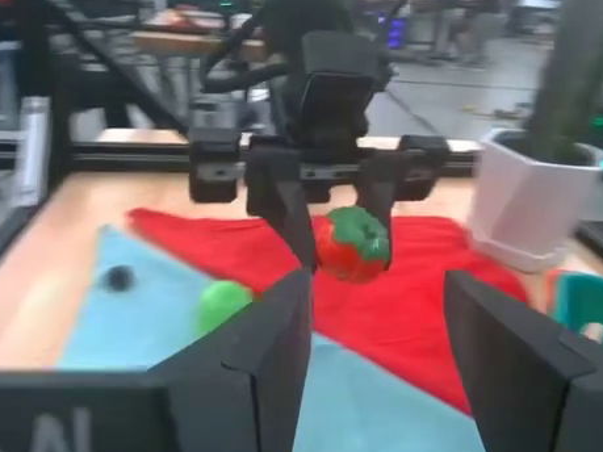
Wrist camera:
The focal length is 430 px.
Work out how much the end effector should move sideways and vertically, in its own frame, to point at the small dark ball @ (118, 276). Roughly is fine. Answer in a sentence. In the end effector's frame, pointing the fingers straight at the small dark ball @ (118, 276) calls for a shift of 23 centimeters to the left and 14 centimeters down.
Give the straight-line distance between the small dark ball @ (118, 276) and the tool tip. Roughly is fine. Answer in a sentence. From the end effector fingertips to the small dark ball @ (118, 276) it is 38 centimeters.
